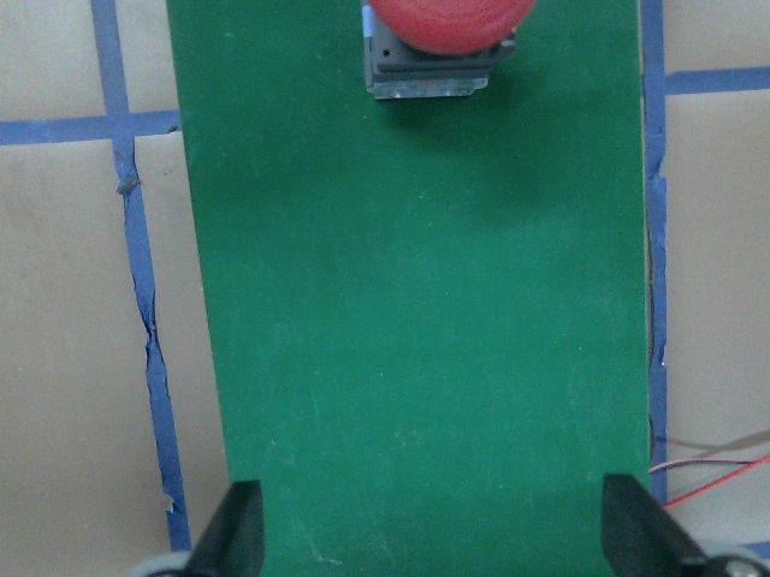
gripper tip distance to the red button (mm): 121
